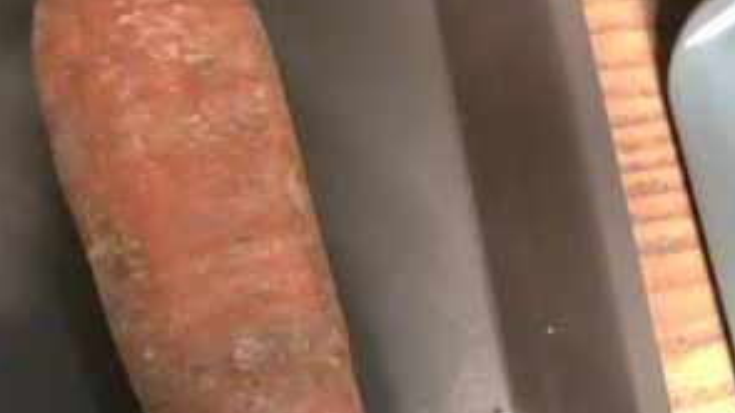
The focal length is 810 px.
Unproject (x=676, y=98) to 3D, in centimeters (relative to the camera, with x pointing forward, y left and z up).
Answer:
(13.9, -5.0, 1.8)

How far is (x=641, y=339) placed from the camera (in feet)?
0.360

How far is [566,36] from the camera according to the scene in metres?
0.115

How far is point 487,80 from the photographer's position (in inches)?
4.71

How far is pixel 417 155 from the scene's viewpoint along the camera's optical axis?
0.118m

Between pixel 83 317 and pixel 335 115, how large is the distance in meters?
0.044

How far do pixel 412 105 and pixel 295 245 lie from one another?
0.138 ft

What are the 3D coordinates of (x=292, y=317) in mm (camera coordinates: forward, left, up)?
(82, 8, -11)

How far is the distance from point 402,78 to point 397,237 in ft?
0.077

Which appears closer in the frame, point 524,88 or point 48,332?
point 48,332

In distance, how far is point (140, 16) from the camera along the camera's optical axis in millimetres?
81

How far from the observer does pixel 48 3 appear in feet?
0.274

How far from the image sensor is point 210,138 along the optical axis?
8.1cm

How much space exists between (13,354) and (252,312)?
0.035 m

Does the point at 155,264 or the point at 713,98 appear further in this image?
the point at 713,98

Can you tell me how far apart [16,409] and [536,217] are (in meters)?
0.073

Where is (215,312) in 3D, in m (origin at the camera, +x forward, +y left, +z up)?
(0.080, 0.015, -0.011)

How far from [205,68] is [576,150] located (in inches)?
2.15

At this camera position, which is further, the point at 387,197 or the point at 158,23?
the point at 387,197

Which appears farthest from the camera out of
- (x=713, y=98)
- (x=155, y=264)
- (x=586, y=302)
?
(x=713, y=98)

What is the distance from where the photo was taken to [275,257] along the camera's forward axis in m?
0.082

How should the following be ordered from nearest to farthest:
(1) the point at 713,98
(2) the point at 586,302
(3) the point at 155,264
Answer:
(3) the point at 155,264 < (2) the point at 586,302 < (1) the point at 713,98

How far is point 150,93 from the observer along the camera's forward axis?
80mm
